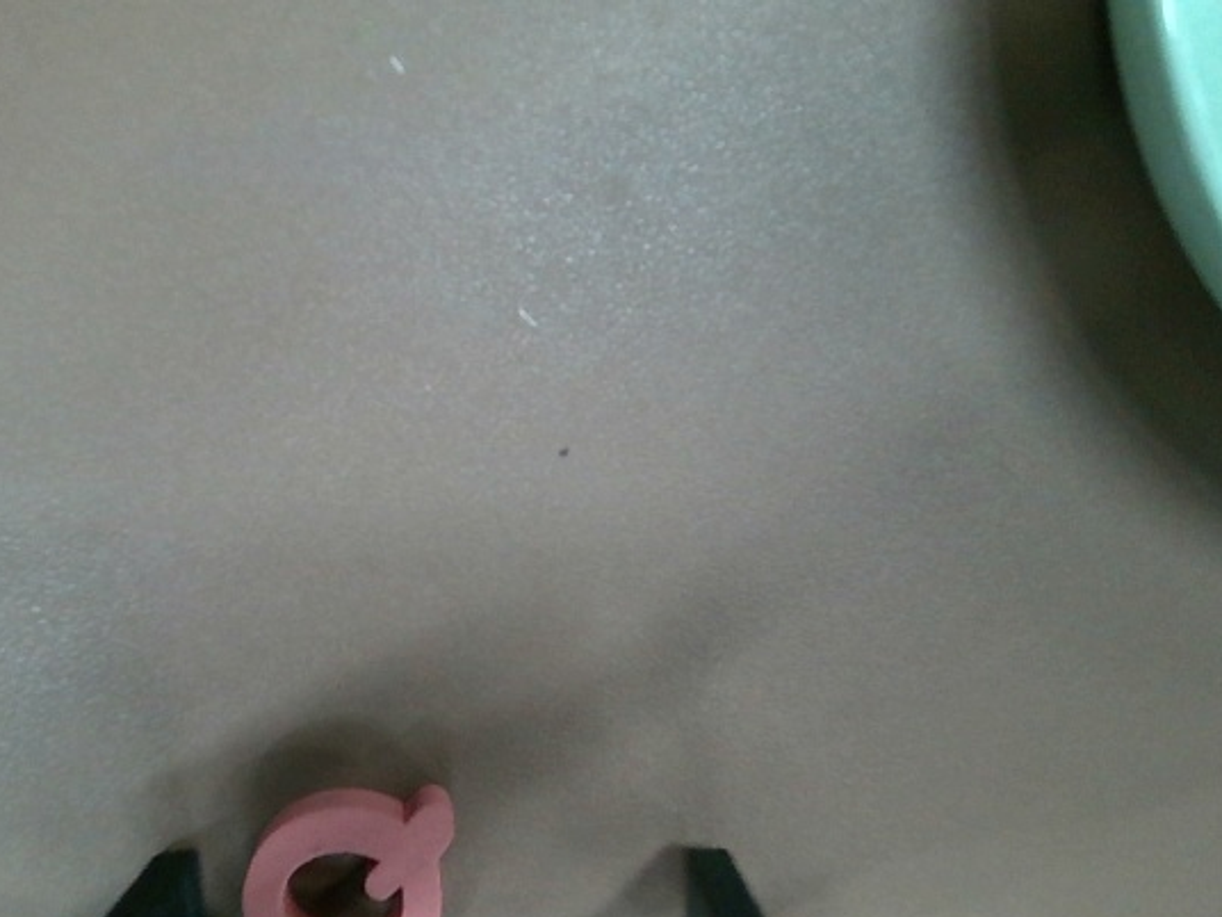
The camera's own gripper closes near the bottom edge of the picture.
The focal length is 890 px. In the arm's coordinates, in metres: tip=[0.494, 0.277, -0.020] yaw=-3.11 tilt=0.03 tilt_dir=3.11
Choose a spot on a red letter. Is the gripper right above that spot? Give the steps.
Red letter: at (347, 888)
Spot straight below the gripper: (444, 872)
Gap right in the picture ≈ -0.016 m
Gap up in the picture ≈ 0.005 m
Picture right, in the arm's axes = (cos(yaw), sin(yaw)) = (cos(-3.11), sin(-3.11)) = (-1.000, -0.032)
Picture up, in the arm's axes = (-sin(yaw), cos(yaw)) = (0.032, -1.000)
Move = gap right · picture right + gap up · picture up = -0.016 · (-1.000, -0.032) + 0.005 · (0.032, -1.000) = (0.016, -0.004) m
New position = tip + move = (0.494, 0.277) + (0.016, -0.004) = (0.510, 0.273) m
Distance to move = √(0.016² + (-0.004)²) = 0.016 m
Lined up (within 0.02 m)? 0.016 < 0.02, so yes
